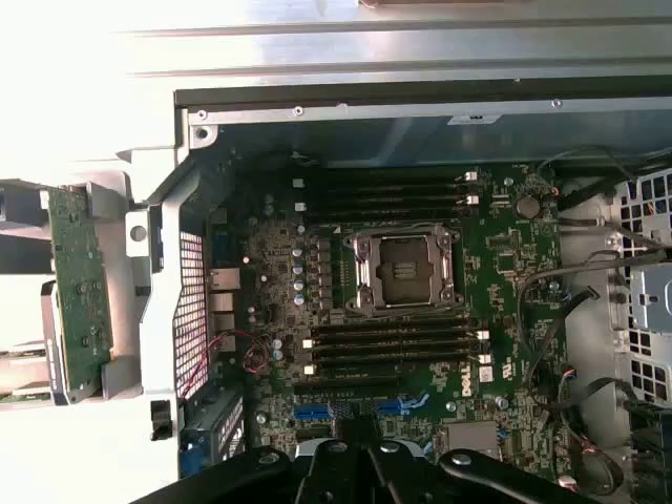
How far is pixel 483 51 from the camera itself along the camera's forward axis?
39.4 centimetres

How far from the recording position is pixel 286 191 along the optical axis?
361mm

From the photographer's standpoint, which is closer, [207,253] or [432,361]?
[207,253]

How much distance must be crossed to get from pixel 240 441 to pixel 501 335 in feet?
0.785

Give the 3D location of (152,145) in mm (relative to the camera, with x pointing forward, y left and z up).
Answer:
(212, 94, 57)

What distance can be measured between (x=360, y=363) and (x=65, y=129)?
34.6cm

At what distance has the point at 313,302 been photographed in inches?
14.16

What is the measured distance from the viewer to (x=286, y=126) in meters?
0.225

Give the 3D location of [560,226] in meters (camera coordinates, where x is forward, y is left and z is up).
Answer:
(0.381, -0.209, 0.028)

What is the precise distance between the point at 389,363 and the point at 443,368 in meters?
0.048

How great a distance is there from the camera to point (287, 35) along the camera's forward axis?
390 mm

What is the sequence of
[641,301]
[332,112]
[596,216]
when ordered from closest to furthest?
[332,112] < [641,301] < [596,216]

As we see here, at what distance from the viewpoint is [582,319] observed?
0.381 m

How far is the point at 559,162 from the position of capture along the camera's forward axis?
364mm

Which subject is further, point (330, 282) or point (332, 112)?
point (330, 282)

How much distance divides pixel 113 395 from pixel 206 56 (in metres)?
0.314

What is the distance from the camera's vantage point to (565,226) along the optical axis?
0.382 meters

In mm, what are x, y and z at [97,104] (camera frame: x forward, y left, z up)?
(383, 223, 143)

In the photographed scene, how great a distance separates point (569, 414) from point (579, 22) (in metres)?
0.369

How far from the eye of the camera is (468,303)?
1.193 feet

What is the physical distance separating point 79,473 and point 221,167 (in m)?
0.311

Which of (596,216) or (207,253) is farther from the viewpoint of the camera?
(596,216)

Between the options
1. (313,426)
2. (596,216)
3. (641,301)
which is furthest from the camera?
(596,216)
